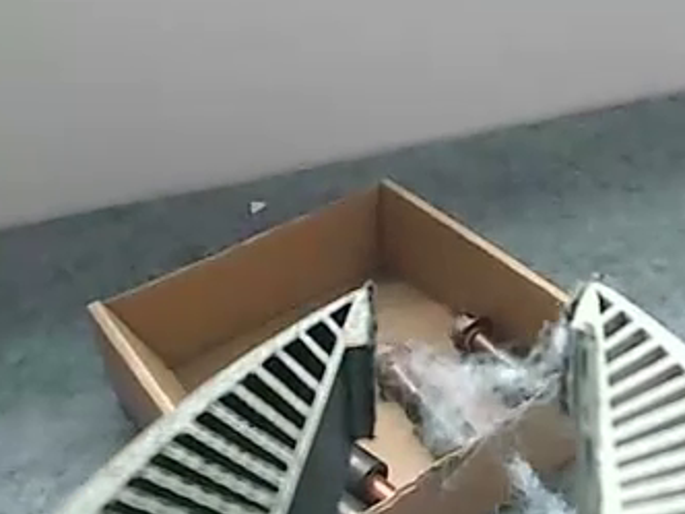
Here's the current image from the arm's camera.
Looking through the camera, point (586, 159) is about 22 inches away.
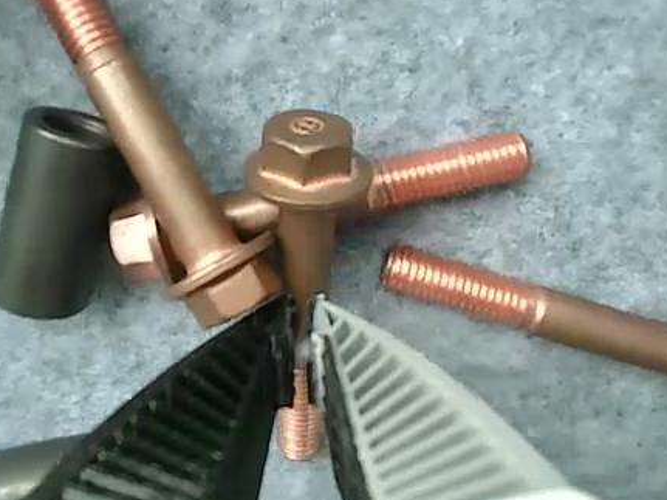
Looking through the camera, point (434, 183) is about 5 inches away.
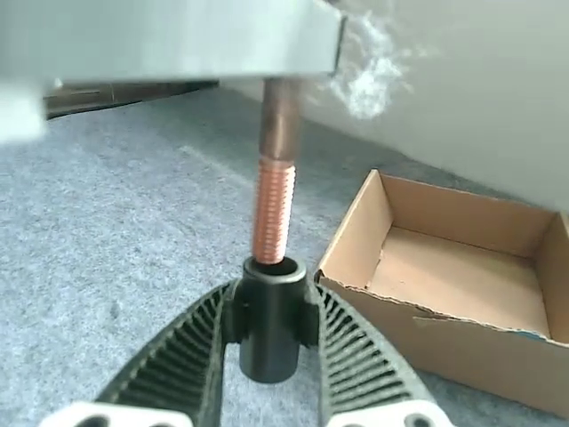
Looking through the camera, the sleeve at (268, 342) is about 4 inches away.
